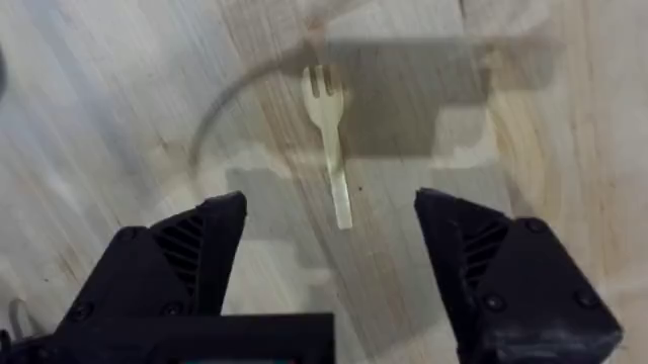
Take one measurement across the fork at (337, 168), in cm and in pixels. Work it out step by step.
Actual span ≈ 11.1 cm
Edges: (317, 66), (350, 228)
Span in pixels = sqrt((350 - 317)^2 + (228 - 66)^2) = 165 px
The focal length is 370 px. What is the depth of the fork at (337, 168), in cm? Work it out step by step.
Distance from the camera = focal length * actual span / span in pixels = 370 * 11.1 / 165 = 24.9 cm
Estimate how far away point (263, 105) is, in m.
0.24
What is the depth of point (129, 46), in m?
0.23
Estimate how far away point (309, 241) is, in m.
0.27
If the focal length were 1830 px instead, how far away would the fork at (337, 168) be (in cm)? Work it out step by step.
Distance from the camera = focal length * actual span / span in pixels = 1830 * 11.1 / 165 = 123.1 cm
